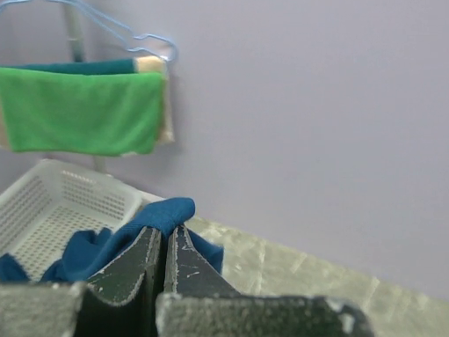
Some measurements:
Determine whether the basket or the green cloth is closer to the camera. green cloth
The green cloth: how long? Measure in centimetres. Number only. 27.7
